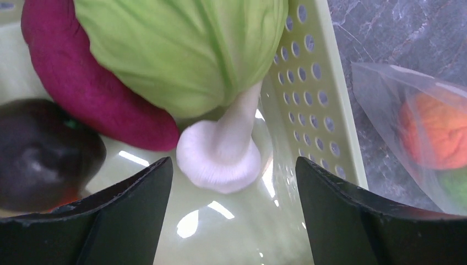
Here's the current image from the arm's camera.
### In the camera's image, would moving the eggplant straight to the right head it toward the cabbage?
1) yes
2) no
1)

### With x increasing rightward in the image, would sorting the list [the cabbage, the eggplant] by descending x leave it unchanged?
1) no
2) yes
2)

